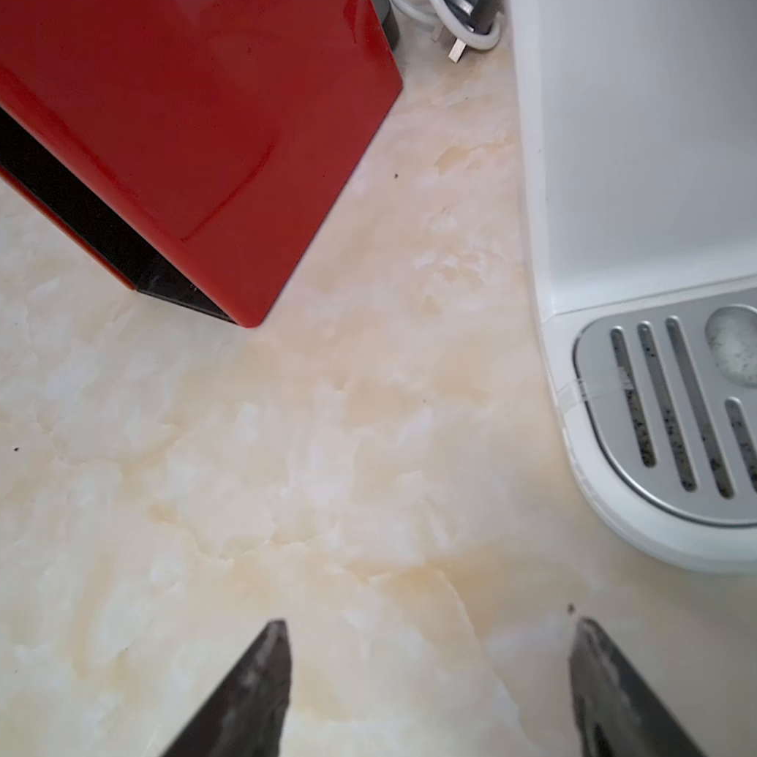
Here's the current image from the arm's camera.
The white machine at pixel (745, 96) sits on which side of the fingers, left or right?
right
would 0.063 meters of forward travel leave the gripper short of the white machine
Yes
To aim the TCP right at the white machine, is that up or down in the image?
up
